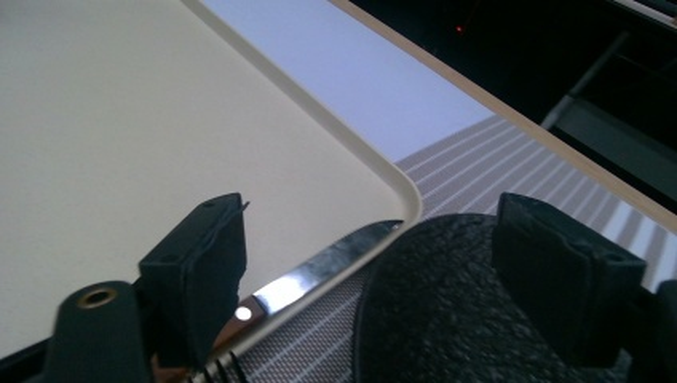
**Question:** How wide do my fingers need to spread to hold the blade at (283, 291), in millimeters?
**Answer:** Somewhere near 14 mm.

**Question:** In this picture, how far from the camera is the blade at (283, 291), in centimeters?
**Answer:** I'd estimate 16.9 cm.

